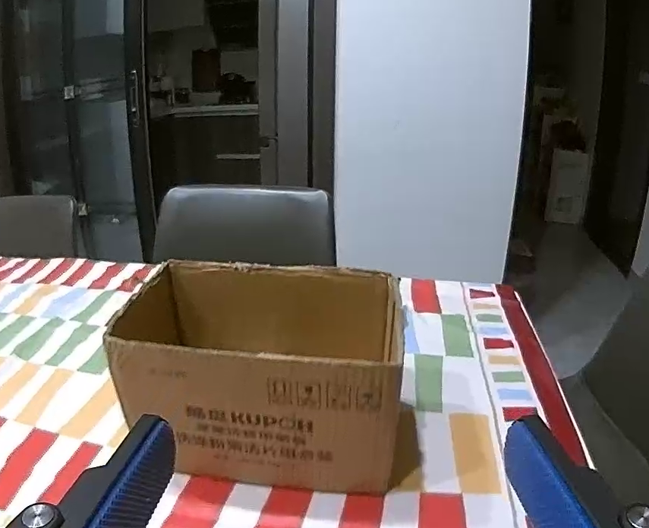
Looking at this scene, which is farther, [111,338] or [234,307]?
[234,307]

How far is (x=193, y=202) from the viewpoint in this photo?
3.065 feet

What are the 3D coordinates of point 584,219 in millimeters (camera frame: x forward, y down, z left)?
(3252, -364, -2020)

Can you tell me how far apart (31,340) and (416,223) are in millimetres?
1219

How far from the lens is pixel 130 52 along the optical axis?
1.510 meters

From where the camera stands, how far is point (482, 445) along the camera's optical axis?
16.72 inches

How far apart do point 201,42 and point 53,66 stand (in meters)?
2.152

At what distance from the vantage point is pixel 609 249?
2.789 m

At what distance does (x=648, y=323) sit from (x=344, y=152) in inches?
41.01

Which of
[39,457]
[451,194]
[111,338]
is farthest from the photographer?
[451,194]

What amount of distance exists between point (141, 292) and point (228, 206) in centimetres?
53.9

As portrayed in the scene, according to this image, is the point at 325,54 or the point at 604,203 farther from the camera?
the point at 604,203

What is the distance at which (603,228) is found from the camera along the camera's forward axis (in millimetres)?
2924

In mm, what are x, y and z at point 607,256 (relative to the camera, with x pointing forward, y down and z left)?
(2811, -73, -1947)

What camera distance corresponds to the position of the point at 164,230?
3.073 ft

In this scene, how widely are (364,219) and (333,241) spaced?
66.0 cm

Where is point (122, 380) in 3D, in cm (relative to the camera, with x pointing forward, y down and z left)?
(34.5, 9.2, 16.4)

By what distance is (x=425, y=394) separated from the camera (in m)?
0.503

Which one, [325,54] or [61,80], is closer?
[325,54]

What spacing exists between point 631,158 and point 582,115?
78.4 centimetres

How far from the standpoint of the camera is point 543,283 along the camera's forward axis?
2.401m

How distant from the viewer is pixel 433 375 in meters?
0.536

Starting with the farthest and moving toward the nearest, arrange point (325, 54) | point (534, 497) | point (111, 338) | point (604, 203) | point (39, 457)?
point (604, 203) > point (325, 54) > point (39, 457) > point (111, 338) > point (534, 497)
